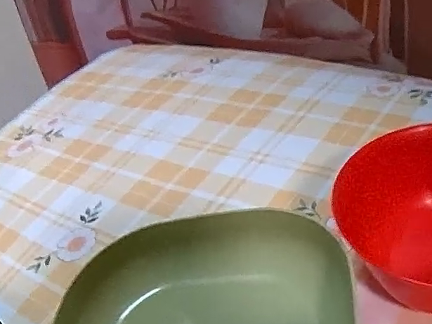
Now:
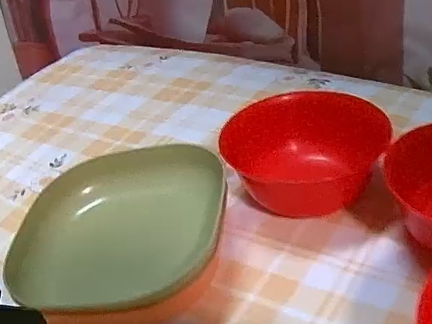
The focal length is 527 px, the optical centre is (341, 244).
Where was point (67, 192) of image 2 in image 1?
[109, 279]
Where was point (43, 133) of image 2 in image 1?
[69, 169]
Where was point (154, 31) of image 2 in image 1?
[196, 25]
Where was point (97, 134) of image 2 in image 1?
[140, 172]
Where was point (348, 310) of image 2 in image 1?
out of view
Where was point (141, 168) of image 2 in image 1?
[213, 242]
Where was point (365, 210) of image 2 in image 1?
out of view
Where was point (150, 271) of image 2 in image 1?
out of view
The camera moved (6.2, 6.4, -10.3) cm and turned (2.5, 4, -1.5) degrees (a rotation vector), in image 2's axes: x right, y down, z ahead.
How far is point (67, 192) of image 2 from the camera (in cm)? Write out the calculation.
In image 1: (109, 279)
Lens distortion: too large to triangulate
Depth by eye ≈ 35.1 cm
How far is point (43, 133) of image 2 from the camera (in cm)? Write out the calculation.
In image 1: (69, 169)
Lens distortion: too large to triangulate
Depth by eye ≈ 47.3 cm
